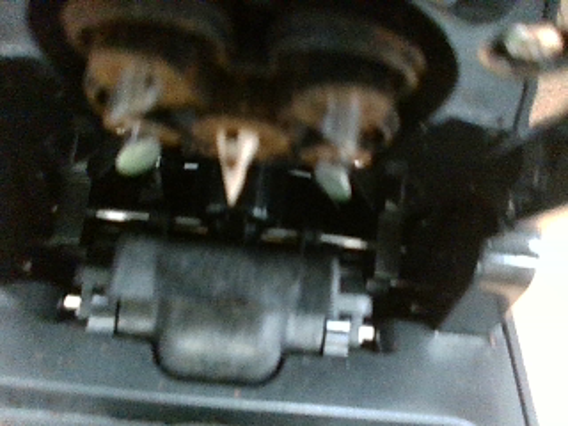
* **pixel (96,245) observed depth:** 104 mm
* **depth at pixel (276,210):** 107 mm
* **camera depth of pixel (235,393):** 95 mm
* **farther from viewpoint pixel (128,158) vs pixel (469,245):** Pixel (469,245)
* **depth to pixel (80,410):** 96 mm
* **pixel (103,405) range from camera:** 94 mm
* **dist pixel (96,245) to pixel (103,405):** 29 mm
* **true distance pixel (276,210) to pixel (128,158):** 49 mm
